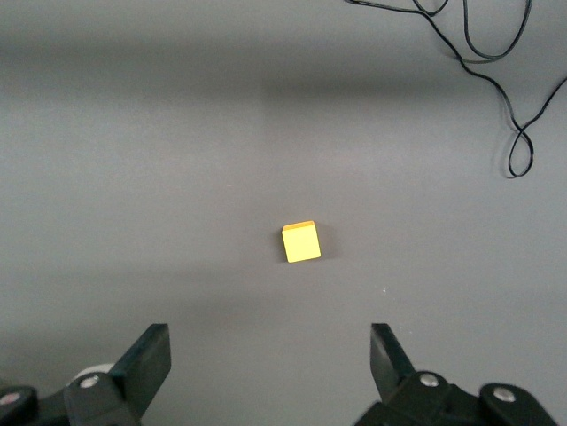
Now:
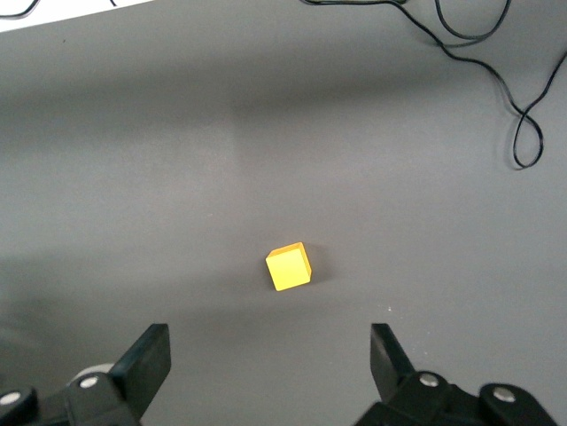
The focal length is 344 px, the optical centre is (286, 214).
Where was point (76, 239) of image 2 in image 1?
[88, 194]
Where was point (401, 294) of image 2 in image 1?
[397, 278]
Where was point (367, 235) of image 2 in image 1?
[373, 221]
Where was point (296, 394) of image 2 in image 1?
[289, 363]
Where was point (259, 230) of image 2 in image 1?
[274, 205]
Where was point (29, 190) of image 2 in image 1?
[44, 139]
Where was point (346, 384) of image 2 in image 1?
[337, 357]
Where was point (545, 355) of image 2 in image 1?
[510, 342]
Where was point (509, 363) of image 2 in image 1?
[481, 347]
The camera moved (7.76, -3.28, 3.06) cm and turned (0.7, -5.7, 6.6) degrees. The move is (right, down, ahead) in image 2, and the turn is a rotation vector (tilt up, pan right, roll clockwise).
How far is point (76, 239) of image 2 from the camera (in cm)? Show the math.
In image 1: (88, 194)
Lens distortion: small
Without the rotation = (88, 194) rotated by (-0.7, 5.7, -6.6) degrees = (131, 219)
Shift in x = 131 - 76 = 55 px
Pixels from centre = 131 - 286 = -155 px
Depth = (focal length * move right - pixels from centre * move ahead) / shift = (344 * 7.76 - (-155) * 3.06) / 55 = (2669.44 - (-474.3)) / 55 = 3143.74 / 55 = 57.2 cm
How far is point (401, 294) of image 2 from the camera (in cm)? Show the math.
In image 1: (397, 278)
Lens distortion: small
Without the rotation = (397, 278) rotated by (-0.7, 5.7, -6.6) degrees = (444, 269)
Shift in x = 444 - 401 = 43 px
Pixels from centre = 444 - 286 = 158 px
Depth = (focal length * move right - pixels from centre * move ahead) / shift = (344 * 7.76 - 158 * 3.06) / 43 = (2669.44 - 483.48) / 43 = 2185.96 / 43 = 50.8 cm
